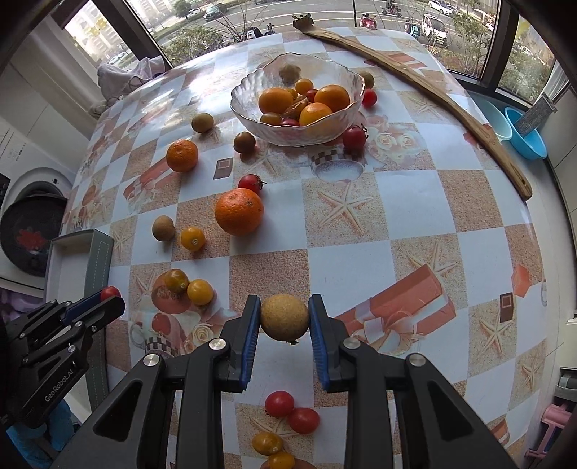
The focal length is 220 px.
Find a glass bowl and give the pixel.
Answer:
[249, 115]

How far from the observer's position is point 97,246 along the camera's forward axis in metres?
0.20

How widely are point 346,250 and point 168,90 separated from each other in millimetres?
437

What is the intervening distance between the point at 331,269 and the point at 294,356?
71mm

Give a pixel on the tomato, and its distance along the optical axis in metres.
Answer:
(109, 291), 0.150 metres

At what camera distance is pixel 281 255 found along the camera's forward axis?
6.90 inches

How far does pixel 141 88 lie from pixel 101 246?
0.42 metres

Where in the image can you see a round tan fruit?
[284, 318]

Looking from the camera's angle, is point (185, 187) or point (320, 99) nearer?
point (320, 99)

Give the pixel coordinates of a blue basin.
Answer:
[527,137]

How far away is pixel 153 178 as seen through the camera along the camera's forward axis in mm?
239

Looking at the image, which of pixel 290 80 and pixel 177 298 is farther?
pixel 290 80

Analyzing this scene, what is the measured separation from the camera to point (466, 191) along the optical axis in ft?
0.49

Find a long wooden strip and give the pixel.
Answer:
(451, 105)

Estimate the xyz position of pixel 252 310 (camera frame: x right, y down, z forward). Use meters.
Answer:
(-0.014, 0.029, 0.097)

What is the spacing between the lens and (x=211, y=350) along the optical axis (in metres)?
0.07

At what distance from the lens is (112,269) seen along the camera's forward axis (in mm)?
217

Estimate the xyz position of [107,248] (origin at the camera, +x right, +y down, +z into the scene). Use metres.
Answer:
(-0.222, 0.002, 0.216)

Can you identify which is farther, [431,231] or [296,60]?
[296,60]

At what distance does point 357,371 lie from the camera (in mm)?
60

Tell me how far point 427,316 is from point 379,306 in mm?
41

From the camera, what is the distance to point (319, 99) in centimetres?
17.8
